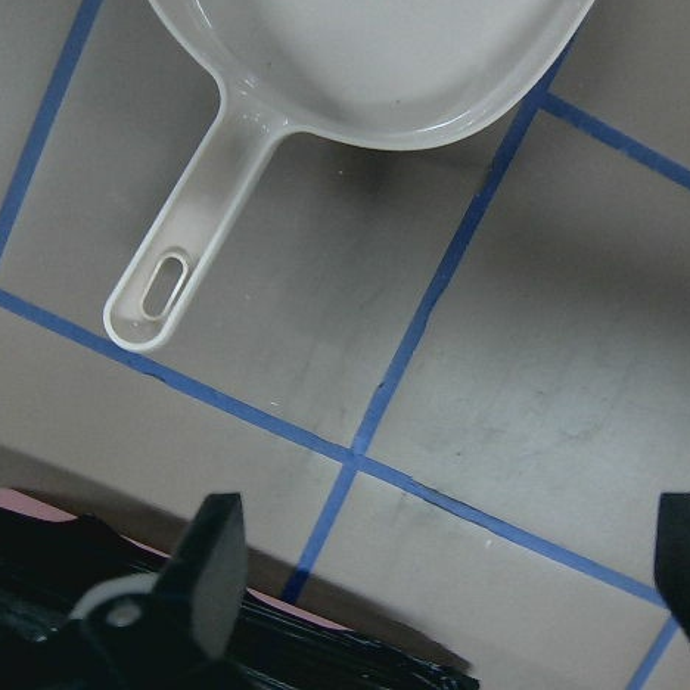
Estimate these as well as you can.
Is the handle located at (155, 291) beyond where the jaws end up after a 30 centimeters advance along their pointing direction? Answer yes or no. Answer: No.
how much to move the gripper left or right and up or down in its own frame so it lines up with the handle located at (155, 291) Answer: Left by 14.1 centimeters, then up by 2.0 centimeters.
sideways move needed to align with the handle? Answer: Left by 14.1 centimeters.
